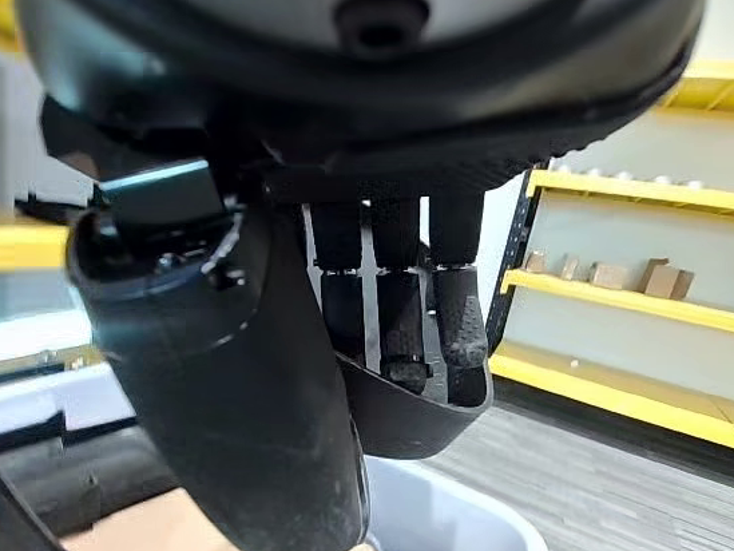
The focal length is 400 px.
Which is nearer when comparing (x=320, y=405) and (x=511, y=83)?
(x=511, y=83)

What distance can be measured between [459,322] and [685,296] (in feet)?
5.53

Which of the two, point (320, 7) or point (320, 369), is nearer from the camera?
point (320, 7)

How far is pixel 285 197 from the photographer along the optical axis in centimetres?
7.3

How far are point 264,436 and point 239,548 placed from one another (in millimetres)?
38

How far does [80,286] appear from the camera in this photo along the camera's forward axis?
0.05 meters

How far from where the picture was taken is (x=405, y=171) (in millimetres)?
74

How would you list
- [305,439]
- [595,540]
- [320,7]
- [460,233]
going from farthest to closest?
[595,540] → [460,233] → [305,439] → [320,7]

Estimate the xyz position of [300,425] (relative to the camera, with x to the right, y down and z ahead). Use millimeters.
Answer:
(-12, 27, 71)

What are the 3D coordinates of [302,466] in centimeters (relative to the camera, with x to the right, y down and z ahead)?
(-1.2, 3.6, 7.4)

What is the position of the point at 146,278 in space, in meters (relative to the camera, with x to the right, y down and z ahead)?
(-0.031, 0.000, 0.055)

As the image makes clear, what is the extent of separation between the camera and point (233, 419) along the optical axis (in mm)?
66

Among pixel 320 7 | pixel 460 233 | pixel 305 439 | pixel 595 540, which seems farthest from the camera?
pixel 595 540

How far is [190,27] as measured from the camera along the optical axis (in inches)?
1.76

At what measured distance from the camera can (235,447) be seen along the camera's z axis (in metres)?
0.07

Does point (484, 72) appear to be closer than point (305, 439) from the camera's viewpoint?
Yes

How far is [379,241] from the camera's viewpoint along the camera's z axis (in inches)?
4.93

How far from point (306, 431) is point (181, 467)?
0.02 metres

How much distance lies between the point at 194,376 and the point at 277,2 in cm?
5.0

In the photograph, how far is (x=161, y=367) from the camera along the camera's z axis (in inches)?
2.34

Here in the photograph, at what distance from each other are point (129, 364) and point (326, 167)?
4.2 centimetres

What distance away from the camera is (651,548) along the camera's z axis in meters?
0.95
